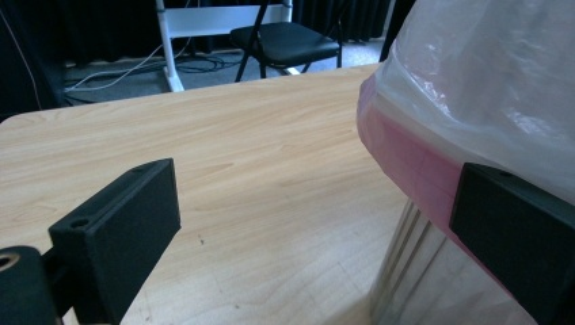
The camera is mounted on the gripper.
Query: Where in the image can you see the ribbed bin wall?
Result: (407, 270)
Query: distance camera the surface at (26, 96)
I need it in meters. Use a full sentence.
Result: The surface at (26, 96) appears at a camera distance of 1.123 m.
